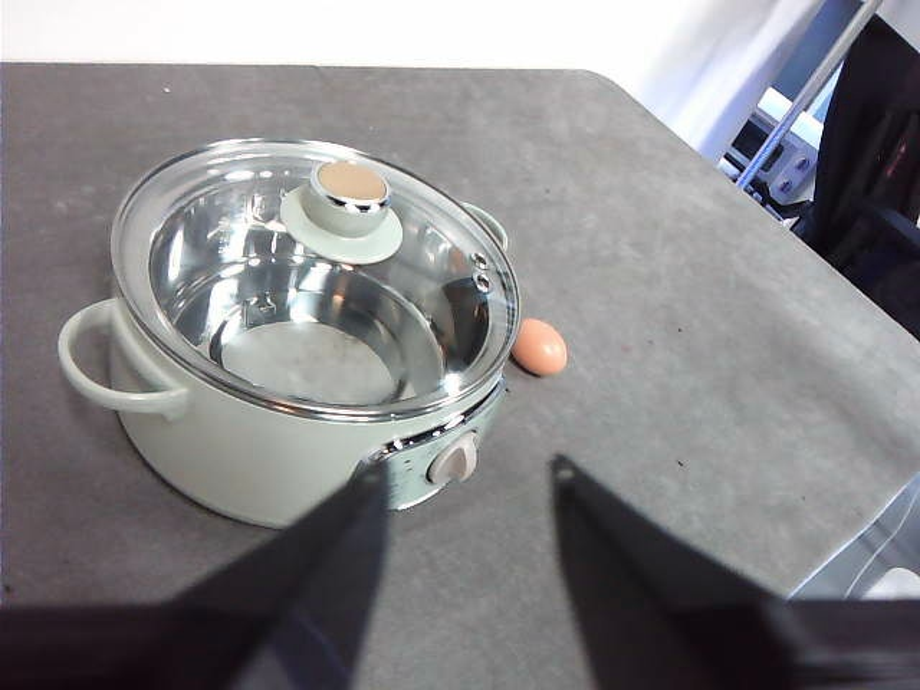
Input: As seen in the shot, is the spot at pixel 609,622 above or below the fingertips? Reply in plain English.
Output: In the shot, the spot at pixel 609,622 is below the fingertips.
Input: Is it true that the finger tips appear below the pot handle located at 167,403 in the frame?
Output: Yes.
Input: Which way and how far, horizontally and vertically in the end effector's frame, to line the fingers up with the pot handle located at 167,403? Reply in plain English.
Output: You'd move 0.148 m left and 0.066 m down.
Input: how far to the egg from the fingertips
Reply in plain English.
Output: Looks like 0.444 m.
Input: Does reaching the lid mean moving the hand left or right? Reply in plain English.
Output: Left.
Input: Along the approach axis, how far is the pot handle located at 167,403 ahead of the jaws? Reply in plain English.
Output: About 0.183 m along the axis.
